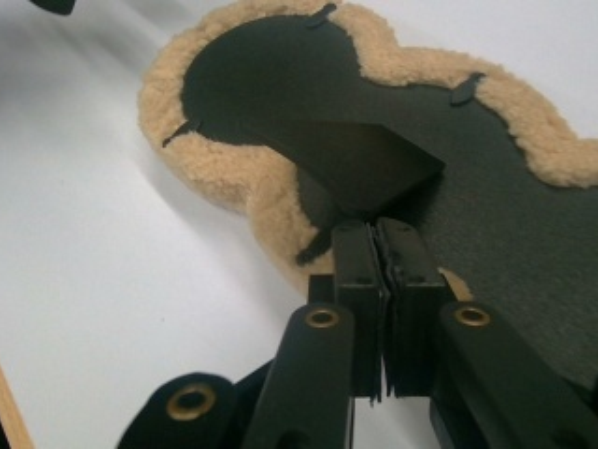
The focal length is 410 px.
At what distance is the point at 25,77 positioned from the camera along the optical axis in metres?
0.273

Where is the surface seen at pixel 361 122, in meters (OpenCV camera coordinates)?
(0.027, -0.044, 0.172)

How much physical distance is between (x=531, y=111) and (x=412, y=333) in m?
0.124

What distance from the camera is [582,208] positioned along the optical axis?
0.444ft

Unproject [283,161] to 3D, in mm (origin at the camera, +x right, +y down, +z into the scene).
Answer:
(-6, -25, 164)

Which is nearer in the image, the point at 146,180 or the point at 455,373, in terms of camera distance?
the point at 455,373

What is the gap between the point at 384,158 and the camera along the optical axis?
0.155 m

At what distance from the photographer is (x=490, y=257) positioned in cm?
13.4

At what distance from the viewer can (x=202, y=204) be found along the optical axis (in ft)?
0.657

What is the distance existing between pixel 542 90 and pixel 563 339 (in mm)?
131

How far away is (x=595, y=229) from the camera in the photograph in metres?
0.131

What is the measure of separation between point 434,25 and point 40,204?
0.235 m

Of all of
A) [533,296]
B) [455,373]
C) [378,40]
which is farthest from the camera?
[378,40]

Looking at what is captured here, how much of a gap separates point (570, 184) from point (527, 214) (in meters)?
0.020

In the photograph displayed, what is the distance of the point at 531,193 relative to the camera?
0.142m

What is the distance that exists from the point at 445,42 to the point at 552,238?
0.137m

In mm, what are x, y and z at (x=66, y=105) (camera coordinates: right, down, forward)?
(-138, -71, 254)

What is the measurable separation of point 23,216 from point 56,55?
0.410ft

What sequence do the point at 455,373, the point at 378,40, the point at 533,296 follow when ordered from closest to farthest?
the point at 455,373, the point at 533,296, the point at 378,40

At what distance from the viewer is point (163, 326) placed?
0.174 m

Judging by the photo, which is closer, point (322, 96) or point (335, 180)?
point (335, 180)

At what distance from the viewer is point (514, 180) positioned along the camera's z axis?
0.146m

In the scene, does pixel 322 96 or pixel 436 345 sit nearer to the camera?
pixel 436 345
